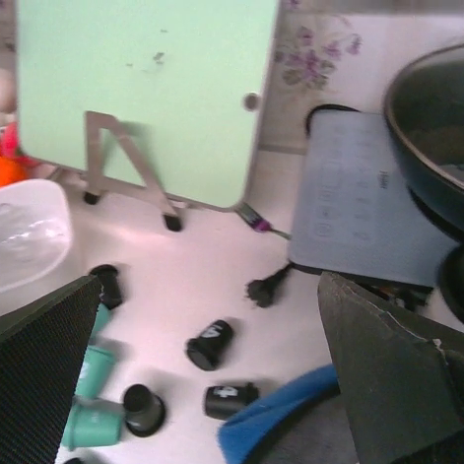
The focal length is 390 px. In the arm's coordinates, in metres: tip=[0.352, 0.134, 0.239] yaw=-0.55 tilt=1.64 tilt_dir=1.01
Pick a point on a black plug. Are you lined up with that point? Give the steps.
Black plug: pixel (261, 290)
Spot straight below the gripper: (224, 421)
Offset right in the image ≈ 0.037 m
Offset up in the image ≈ 0.141 m
Image right, in the arm's axes = (cos(yaw), sin(yaw)) = (cos(-0.55), sin(-0.55)) = (0.853, -0.523)
Image up, in the arm's axes = (-sin(yaw), cos(yaw)) = (0.523, 0.853)
Move = offset right × image right + offset up × image up = 0.037 × (0.853, -0.523) + 0.141 × (0.523, 0.853) = (0.105, 0.101) m
Goal = tip + move = (0.352, 0.134) + (0.105, 0.101) = (0.457, 0.235) m
Length of the move = √(0.105² + 0.101²) = 0.146 m
Lined up (within 0.02 m)? 0.146 ≥ 0.02, so no
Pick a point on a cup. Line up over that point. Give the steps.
Cup: pixel (99, 362)
Spot straight below the gripper: (224, 421)
Offset right in the image ≈ -0.114 m
Offset up in the image ≈ 0.071 m
Image right, in the arm's axes = (cos(yaw), sin(yaw)) = (cos(-0.55), sin(-0.55)) = (0.853, -0.523)
Image up, in the arm's axes = (-sin(yaw), cos(yaw)) = (0.523, 0.853)
Move = offset right × image right + offset up × image up = -0.114 × (0.853, -0.523) + 0.071 × (0.523, 0.853) = (-0.060, 0.120) m
Goal = tip + move = (0.352, 0.134) + (-0.060, 0.120) = (0.292, 0.254) m
Length of the move = √((-0.060)² + 0.120²) = 0.134 m
Lined up to begin with (within 0.02 m)? 0.134 ≥ 0.02, so no
